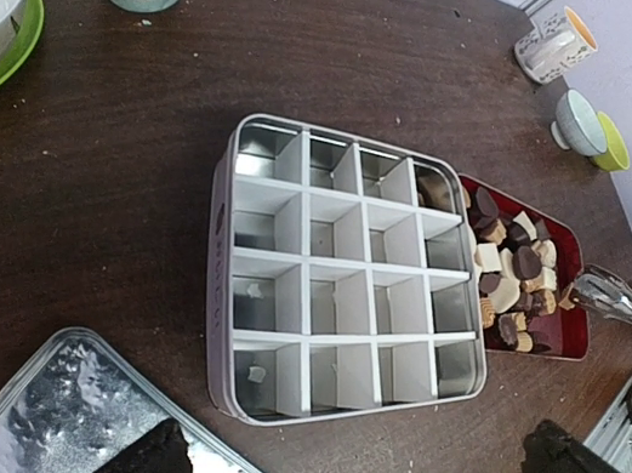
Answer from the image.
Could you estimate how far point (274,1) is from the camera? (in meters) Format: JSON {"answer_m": 0.366}
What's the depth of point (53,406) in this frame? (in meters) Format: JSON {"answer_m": 0.190}
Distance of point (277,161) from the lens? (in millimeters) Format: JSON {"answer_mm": 294}
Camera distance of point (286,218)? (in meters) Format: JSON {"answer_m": 0.265}
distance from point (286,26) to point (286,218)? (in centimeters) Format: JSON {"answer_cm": 21.7}
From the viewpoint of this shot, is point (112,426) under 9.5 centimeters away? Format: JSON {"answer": false}
